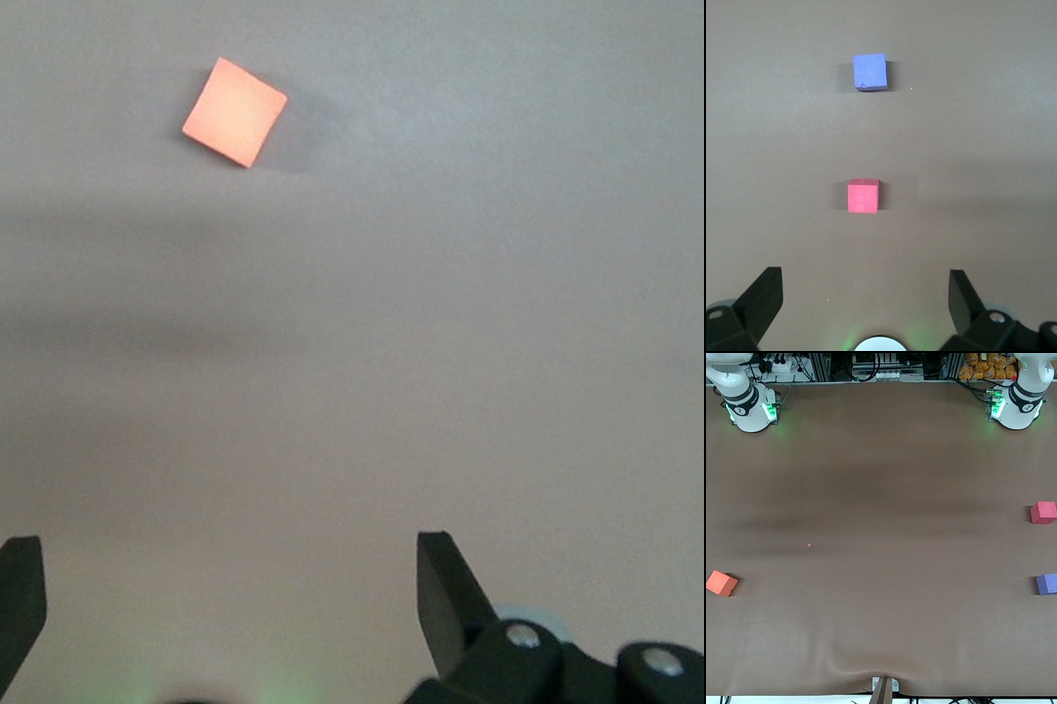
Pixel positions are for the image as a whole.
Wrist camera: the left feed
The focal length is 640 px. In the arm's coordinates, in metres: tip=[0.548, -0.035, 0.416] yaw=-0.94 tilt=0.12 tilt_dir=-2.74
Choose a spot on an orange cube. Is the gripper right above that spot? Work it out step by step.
Orange cube: pixel (233, 114)
Where the gripper would land: (270, 267)
Gap right in the image: about -0.026 m
Gap up in the image: about 0.132 m
Image right, in the arm's axes = (cos(yaw), sin(yaw)) = (cos(-0.94), sin(-0.94)) = (0.590, -0.808)
Image up, in the arm's axes = (-sin(yaw), cos(yaw)) = (0.808, 0.590)
Move = gap right * image right + gap up * image up = -0.026 * (0.590, -0.808) + 0.132 * (0.808, 0.590) = (0.091, 0.099) m
Target = tip + move = (0.548, -0.035) + (0.091, 0.099) = (0.639, 0.064) m
Distance to move = sqrt(0.091^2 + 0.099^2) = 0.134 m
Lined up (within 0.02 m)? 0.134 >= 0.02, so no
